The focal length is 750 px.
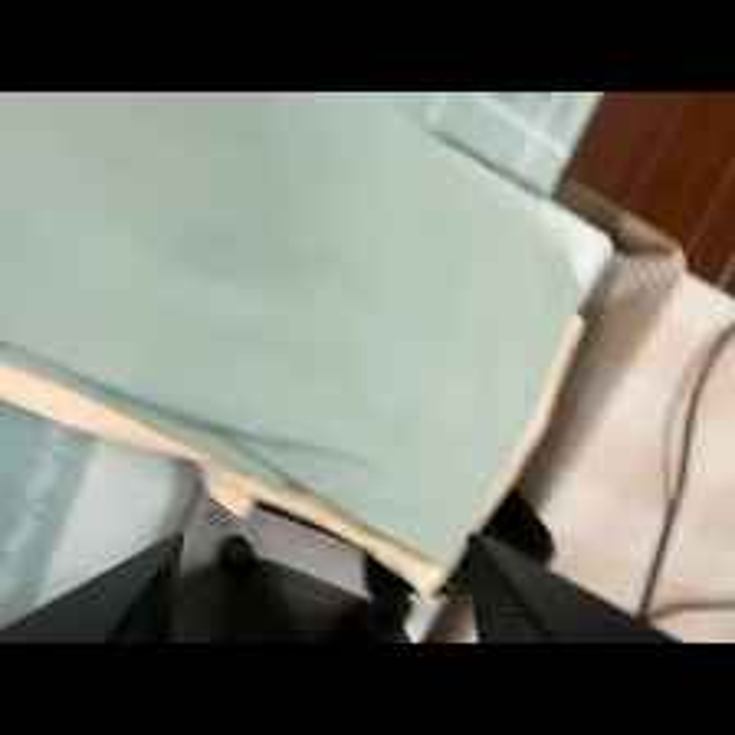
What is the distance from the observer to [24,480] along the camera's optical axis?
1.307 feet

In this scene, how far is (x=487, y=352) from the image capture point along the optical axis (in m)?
0.40

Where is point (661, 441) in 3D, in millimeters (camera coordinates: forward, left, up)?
(484, -220, -21)

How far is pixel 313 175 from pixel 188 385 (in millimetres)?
119

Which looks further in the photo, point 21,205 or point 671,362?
point 671,362

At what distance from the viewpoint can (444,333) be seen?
394mm

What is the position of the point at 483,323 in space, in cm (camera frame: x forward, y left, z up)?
(39.8, -8.7, 4.5)

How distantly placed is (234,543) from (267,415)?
4.10 inches

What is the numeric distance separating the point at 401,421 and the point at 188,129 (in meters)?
0.18

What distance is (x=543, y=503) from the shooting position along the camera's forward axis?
482 millimetres

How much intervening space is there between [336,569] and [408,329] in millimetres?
164

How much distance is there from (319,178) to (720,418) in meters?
0.31

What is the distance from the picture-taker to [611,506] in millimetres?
493

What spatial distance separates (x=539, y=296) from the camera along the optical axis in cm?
40.3

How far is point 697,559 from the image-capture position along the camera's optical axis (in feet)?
1.71

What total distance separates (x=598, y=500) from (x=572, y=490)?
0.070ft

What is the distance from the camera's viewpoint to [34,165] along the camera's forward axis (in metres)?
0.34

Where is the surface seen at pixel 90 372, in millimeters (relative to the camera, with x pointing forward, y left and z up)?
(364, 111, 17)

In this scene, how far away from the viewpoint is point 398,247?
382mm
